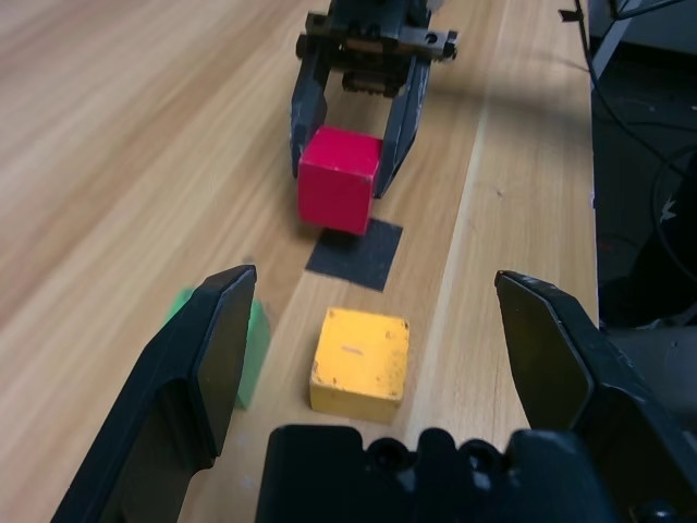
| the surface at (423, 274) ↔ the yellow block at pixel (359, 365) distance | 9.3 centimetres |
| depth of the yellow block at pixel (359, 365) | 18.4 centimetres |
| viewer distance to the surface at (619, 80) | 183.8 centimetres |
| the surface at (302, 378) camera depth | 21.7 centimetres |
